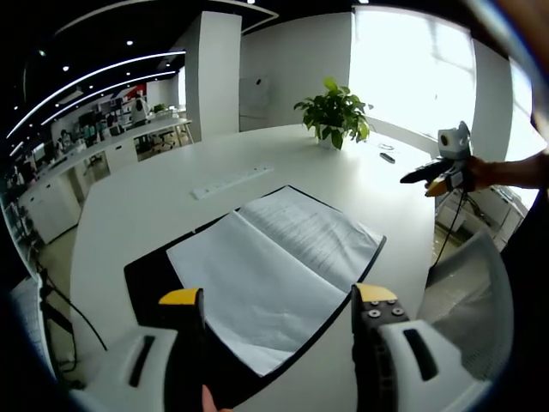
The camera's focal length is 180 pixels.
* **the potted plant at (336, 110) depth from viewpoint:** 0.75 m
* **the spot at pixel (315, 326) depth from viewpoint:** 0.21 m
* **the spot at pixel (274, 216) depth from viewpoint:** 0.40 m
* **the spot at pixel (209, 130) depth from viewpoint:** 2.60 m
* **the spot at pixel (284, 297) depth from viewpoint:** 0.25 m
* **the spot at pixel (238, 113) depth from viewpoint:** 2.81 m
